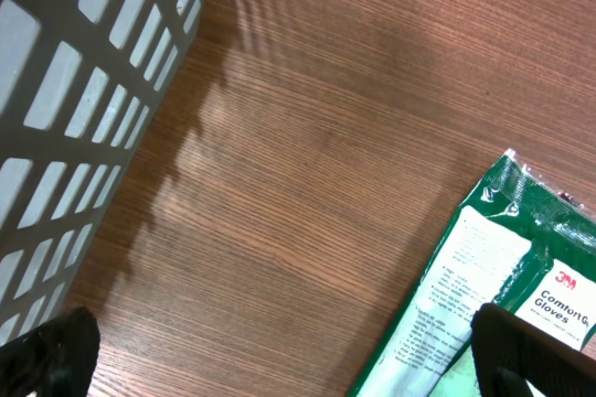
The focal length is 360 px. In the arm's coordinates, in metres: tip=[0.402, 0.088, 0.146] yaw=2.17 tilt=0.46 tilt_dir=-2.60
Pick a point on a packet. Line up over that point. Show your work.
Packet: pixel (525, 257)
Where the gripper would land: (278, 248)
Error right in the image ≈ 0.171 m
Error up in the image ≈ -0.005 m
Image right, in the arm's axes = (cos(yaw), sin(yaw)) = (cos(2.17), sin(2.17)) = (-0.564, 0.826)
Image up, in the arm's axes = (-sin(yaw), cos(yaw)) = (-0.826, -0.564)
Move = error right * image right + error up * image up = 0.171 * (-0.564, 0.826) + (-0.005) * (-0.826, -0.564) = (-0.092, 0.144) m
Goal = tip + move = (0.402, 0.088) + (-0.092, 0.144) = (0.310, 0.232) m
Distance to move = sqrt((-0.092)^2 + 0.144^2) = 0.171 m
Already lined up (within 0.02 m)? 0.171 >= 0.02, so no
